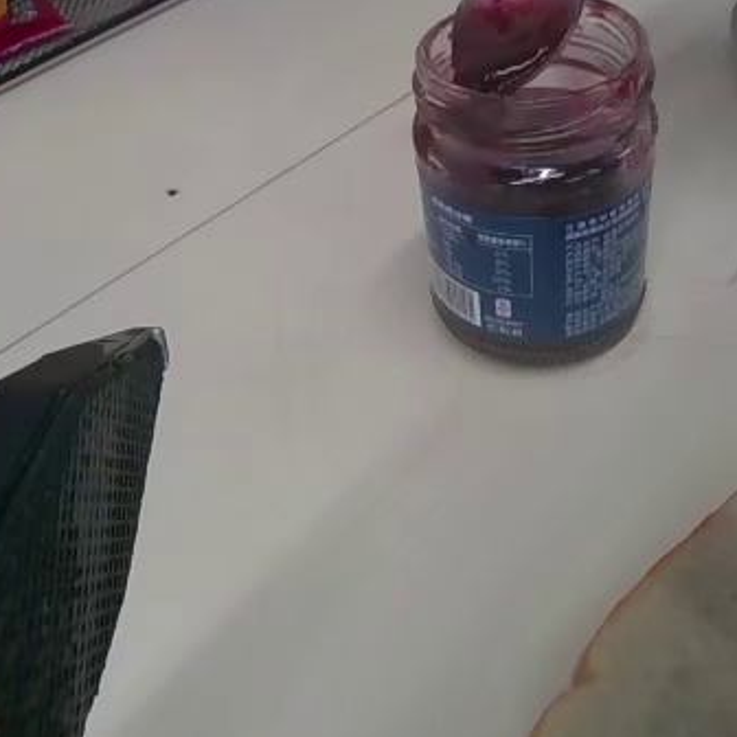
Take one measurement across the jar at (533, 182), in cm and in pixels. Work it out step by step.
Physical span ≈ 5.4 cm
Edges: (421, 191), (650, 174)
Span in pixels = sqrt((650 - 421)^2 + (191 - 174)^2) = 230 px
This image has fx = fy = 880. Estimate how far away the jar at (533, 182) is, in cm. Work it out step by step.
Depth = focal length * physical span / span in pixels = 880 * 5.4 / 230 = 20.7 cm
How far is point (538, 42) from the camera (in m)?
0.188
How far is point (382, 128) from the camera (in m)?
0.332
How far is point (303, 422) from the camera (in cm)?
23.1
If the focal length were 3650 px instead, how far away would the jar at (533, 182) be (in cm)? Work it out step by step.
Depth = focal length * physical span / span in pixels = 3650 * 5.4 / 230 = 85.7 cm
